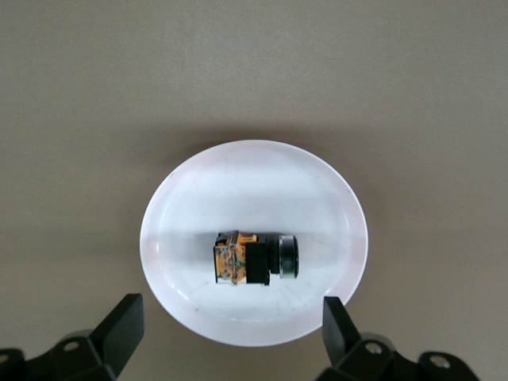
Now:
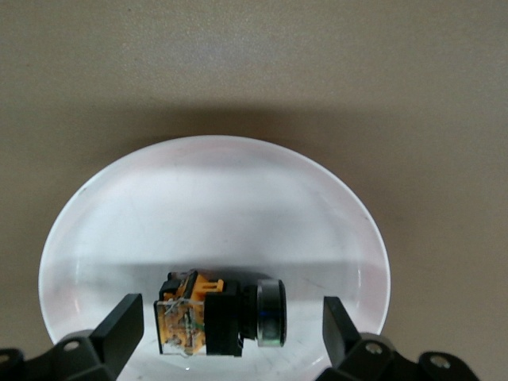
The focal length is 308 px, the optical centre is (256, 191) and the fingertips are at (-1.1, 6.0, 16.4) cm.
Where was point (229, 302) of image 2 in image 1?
[260, 248]
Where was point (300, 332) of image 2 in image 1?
[308, 277]
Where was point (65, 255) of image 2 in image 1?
[153, 220]
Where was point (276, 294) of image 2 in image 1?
[291, 243]
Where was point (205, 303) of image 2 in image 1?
[245, 247]
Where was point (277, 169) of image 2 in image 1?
[292, 162]
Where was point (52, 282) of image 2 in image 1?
[146, 236]
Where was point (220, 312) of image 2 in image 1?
[255, 253]
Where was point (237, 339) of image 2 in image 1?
[266, 272]
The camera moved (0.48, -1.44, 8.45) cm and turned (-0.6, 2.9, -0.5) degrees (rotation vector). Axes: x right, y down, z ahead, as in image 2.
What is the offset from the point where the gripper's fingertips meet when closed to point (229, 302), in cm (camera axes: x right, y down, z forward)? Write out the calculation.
In image 1: (260, 248)
Lens distortion: small
Corrected for the turn = (260, 248) rotated by (0.6, -2.9, 0.5) degrees = (244, 245)
Shift in y = 245 - 302 = -57 px
Pixels from centre = 245 - 191 = 54 px
Depth = (focal length * move down - pixels from centre * move ahead) / shift = (308 * (-1.44) - 54 * 8.45) / (-57) = (-443.52 - 456.3) / (-57) = -899.82 / (-57) = 15.8 cm
Right of the camera = (x - centre x) * depth / focal length = (229 - 256) * 15.8 / 308 = -1.4 cm
Down from the camera = (y - centre y) * depth / focal length = (302 - 191) * 15.8 / 308 = 5.7 cm
Offset = (right, down, depth) - fingertips = (-1.4, 5.7, 15.8) - (-1.1, 6.0, 16.4) = (-0.3, -0.3, -0.6) cm
Would the fingertips close on that exact spot? yes
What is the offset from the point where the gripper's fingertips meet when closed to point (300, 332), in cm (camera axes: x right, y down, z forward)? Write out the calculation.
In image 1: (308, 277)
Lens distortion: small
Corrected for the turn = (308, 277) rotated by (0.6, -2.9, 0.5) degrees = (291, 273)
Shift in y = 273 - 332 = -59 px
Pixels from centre = 273 - 191 = 82 px
Depth = (focal length * move down - pixels from centre * move ahead) / shift = (308 * (-1.44) - 82 * 8.45) / (-59) = (-443.52 - 692.9) / (-59) = -1136.42 / (-59) = 19.3 cm
Right of the camera = (x - centre x) * depth / focal length = (300 - 256) * 19.3 / 308 = 2.8 cm
Down from the camera = (y - centre y) * depth / focal length = (332 - 191) * 19.3 / 308 = 8.8 cm
Offset = (right, down, depth) - fingertips = (2.8, 8.8, 19.3) - (-1.1, 6.0, 16.4) = (3.9, 2.8, 2.9) cm
Would the fingertips close on that exact spot? no
